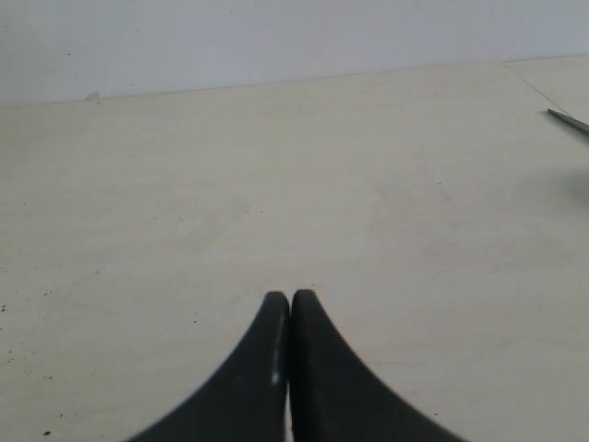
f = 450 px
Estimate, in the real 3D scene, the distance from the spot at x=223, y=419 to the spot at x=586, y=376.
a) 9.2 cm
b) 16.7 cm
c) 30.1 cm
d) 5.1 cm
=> c
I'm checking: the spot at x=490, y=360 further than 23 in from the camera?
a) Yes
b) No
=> b
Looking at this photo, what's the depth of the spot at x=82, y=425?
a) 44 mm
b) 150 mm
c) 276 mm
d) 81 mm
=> c
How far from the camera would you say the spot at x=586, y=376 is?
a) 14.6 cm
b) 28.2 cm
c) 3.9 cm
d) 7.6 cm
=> b
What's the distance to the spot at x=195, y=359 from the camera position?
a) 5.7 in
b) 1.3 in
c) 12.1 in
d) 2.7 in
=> c
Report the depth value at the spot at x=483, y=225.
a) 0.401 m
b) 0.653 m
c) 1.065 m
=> a
